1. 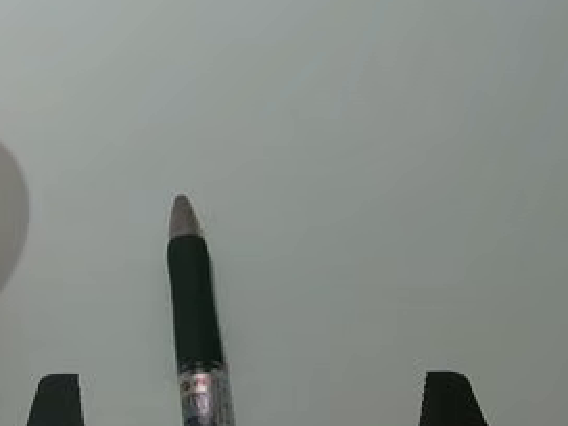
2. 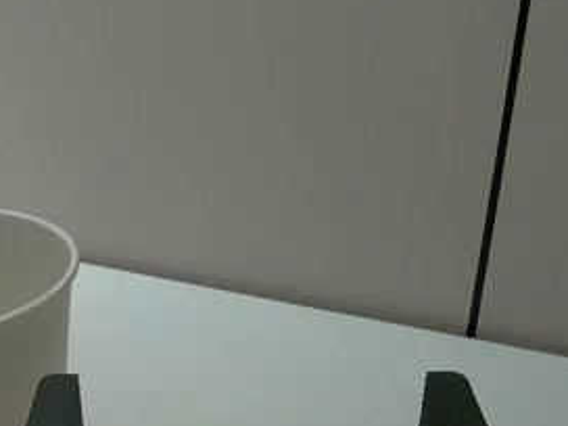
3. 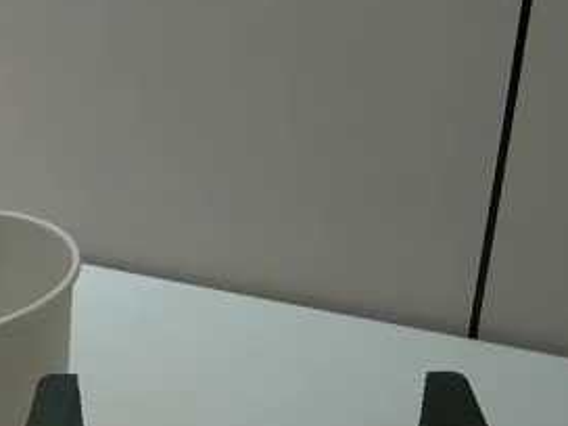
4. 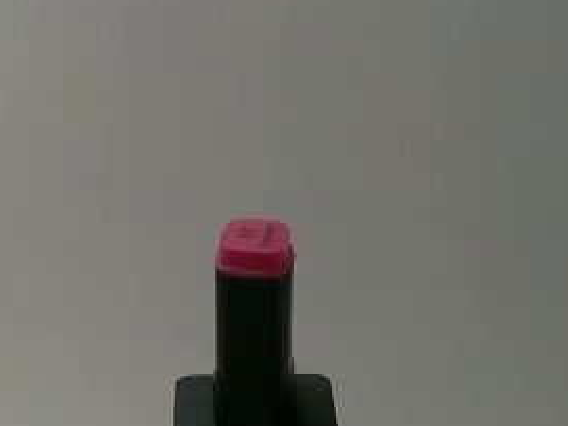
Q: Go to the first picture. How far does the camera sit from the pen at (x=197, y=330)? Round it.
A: 0.21 m
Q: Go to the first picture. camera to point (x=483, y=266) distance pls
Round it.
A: 0.24 m
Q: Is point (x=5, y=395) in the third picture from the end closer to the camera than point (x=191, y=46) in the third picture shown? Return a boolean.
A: true
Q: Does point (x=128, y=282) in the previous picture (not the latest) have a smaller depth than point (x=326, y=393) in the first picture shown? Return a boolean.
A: false
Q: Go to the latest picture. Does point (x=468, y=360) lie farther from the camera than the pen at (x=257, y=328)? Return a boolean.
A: true
